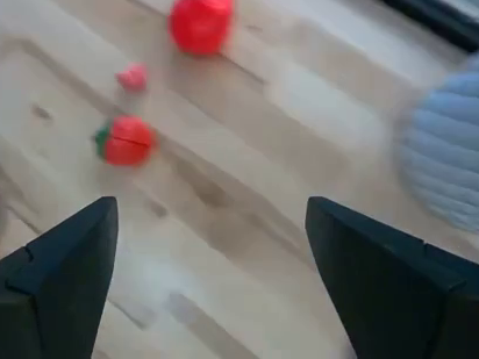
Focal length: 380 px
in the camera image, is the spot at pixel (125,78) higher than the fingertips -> yes
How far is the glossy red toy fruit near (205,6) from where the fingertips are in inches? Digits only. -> 9.4
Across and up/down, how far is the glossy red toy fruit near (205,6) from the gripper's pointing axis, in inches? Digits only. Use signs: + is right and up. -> 0.2, 2.2
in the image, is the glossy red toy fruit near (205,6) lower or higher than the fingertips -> higher
